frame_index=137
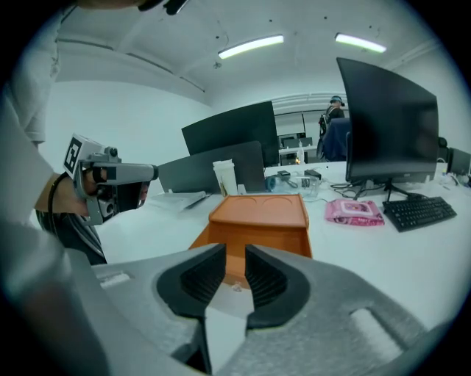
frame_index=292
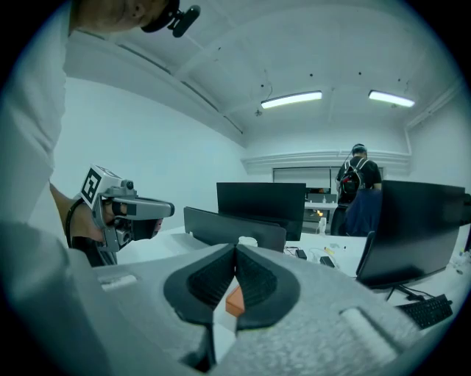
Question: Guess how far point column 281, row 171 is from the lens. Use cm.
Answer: About 355.4 cm.

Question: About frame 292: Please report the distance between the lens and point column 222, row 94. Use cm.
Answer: About 231.9 cm.

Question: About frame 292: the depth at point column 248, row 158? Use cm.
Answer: About 344.1 cm.

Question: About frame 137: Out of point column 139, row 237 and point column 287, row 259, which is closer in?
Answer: Point column 287, row 259.

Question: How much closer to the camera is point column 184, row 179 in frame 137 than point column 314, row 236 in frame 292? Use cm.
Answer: 15.6 cm.

